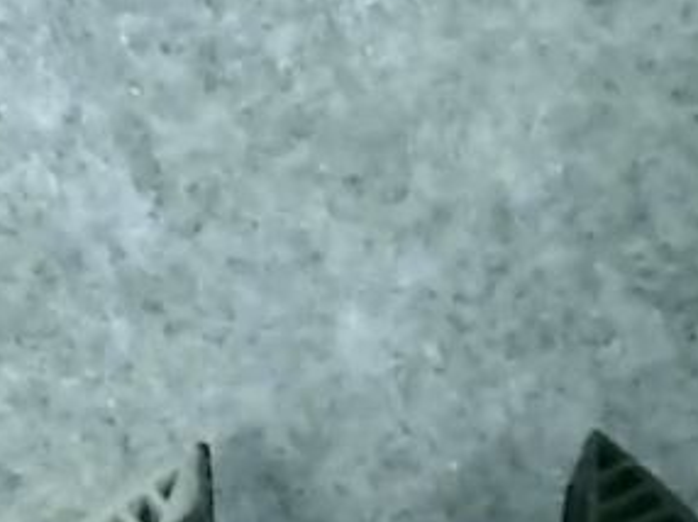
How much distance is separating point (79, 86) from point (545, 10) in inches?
1.67

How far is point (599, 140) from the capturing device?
0.346 ft

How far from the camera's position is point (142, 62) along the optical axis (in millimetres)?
99

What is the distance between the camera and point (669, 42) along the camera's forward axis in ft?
0.34

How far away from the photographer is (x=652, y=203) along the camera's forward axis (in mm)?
107

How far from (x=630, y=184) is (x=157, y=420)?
0.05 meters

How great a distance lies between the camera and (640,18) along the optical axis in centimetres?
10.5

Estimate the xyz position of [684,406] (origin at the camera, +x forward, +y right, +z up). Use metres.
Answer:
(0.110, 0.033, -0.014)

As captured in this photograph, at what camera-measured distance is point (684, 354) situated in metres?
0.11

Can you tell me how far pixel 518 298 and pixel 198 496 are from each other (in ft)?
0.12

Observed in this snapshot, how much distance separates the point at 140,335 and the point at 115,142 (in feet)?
0.06

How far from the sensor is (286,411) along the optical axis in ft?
0.34

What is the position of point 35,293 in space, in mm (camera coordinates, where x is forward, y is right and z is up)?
(100, -28, -3)

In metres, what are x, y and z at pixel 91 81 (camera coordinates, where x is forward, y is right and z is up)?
(0.098, -0.023, 0.016)

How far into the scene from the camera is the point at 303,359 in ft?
0.34

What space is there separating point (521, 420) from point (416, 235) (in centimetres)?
2.1

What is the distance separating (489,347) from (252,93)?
0.03 metres

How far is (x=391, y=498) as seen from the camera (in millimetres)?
108
